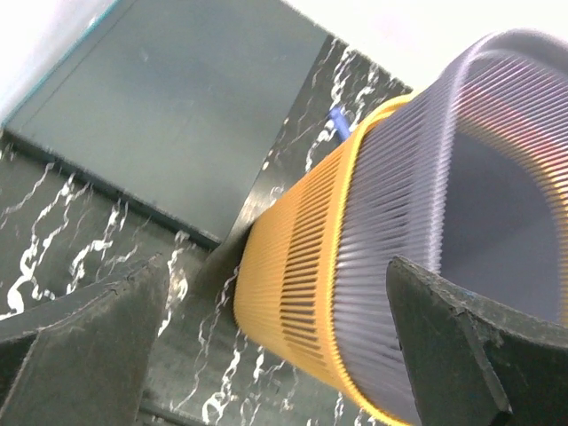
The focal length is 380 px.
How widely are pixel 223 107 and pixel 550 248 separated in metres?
0.430

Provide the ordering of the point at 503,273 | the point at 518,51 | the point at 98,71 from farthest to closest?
the point at 98,71 → the point at 503,273 → the point at 518,51

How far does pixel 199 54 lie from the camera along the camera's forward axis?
56.2cm

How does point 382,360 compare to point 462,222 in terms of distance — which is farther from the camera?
point 462,222

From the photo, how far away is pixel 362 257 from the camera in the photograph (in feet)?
0.742

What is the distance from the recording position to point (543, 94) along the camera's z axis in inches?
10.93

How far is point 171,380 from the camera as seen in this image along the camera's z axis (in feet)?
1.508

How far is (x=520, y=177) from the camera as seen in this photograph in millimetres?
353

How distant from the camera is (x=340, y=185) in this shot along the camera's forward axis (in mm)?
269

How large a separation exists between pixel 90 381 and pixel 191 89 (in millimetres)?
506

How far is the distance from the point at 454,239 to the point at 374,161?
0.745 feet

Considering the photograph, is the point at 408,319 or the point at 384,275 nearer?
the point at 408,319

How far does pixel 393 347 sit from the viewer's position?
187 mm

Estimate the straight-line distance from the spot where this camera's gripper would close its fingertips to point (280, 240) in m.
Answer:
0.238

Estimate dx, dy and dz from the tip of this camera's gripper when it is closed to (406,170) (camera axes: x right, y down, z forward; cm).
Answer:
(7.0, -4.2, 6.2)

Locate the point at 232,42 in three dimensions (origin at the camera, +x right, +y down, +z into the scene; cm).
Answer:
(-7.9, -26.4, 59.3)

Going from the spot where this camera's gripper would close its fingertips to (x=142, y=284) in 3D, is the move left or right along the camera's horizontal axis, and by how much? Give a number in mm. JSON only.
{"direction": "left", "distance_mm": 42}

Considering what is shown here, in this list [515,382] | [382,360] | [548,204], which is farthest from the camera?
[548,204]

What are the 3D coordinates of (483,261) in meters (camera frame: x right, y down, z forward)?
(0.207, 0.050, 0.397)

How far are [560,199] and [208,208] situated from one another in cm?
37.9

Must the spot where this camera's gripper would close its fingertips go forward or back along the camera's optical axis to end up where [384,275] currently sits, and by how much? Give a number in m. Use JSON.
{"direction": "forward", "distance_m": 0.053}

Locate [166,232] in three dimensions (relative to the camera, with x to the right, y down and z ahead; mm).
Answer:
(-157, 27, 510)

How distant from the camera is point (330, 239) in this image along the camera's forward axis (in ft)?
0.847

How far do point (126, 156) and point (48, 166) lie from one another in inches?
3.90

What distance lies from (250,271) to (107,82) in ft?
0.999

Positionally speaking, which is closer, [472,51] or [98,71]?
[472,51]

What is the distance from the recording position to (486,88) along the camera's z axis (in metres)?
0.280
